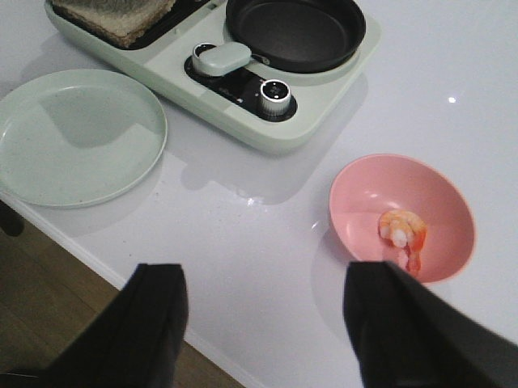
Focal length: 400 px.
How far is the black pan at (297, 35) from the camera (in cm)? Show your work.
Real size ≈ 15.0 cm
Opposite edges: (232, 36), (363, 36)
Size in the image = 363 - 232 = 131 px
Distance from the camera = focal length × real size / size in the image = 400 × 15.0 / 131 = 45.8 cm
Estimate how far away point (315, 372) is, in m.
0.34
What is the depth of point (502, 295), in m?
0.39
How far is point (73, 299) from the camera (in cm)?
111.0
